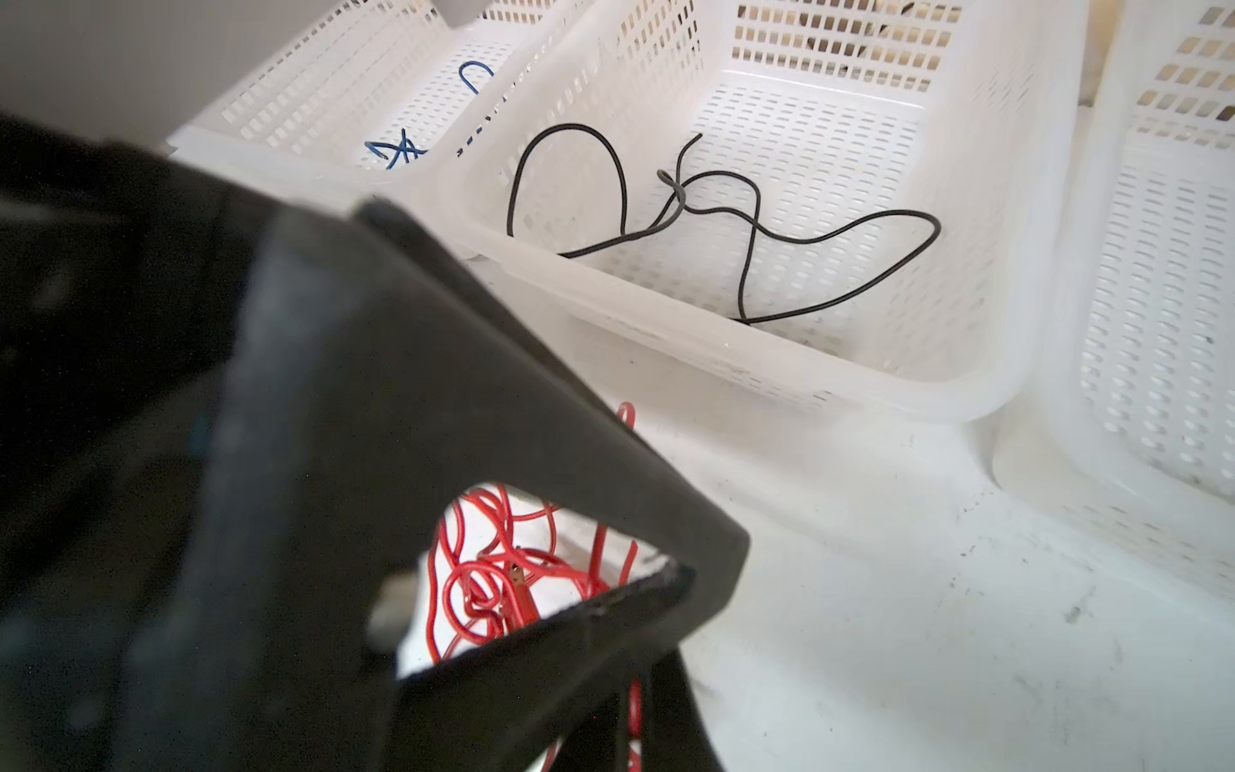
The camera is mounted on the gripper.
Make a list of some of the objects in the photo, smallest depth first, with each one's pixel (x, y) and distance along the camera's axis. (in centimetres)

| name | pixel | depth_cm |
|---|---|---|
| white plastic basket | [961, 112] | 29.9 |
| white plastic basket | [299, 126] | 37.4 |

